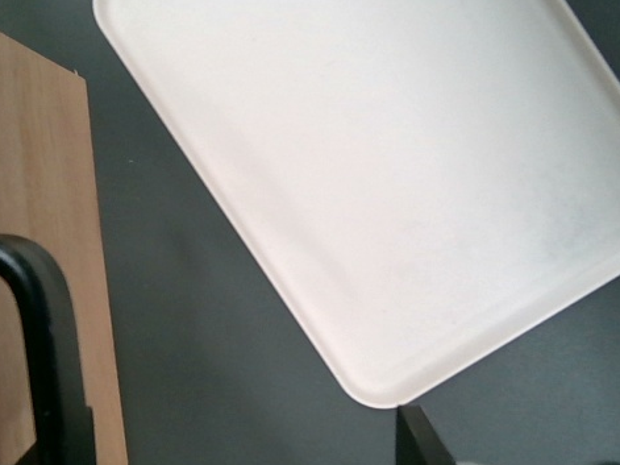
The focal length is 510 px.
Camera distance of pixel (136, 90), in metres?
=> It's about 0.373 metres away.
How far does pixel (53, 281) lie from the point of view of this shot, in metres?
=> About 0.117 metres from the camera.
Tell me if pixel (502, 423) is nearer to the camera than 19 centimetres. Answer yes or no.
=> No
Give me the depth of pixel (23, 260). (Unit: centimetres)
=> About 11.4 centimetres.
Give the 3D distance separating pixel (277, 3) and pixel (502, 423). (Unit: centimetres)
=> About 34.8 centimetres, straight-line.
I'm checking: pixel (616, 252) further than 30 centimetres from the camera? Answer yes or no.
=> Yes
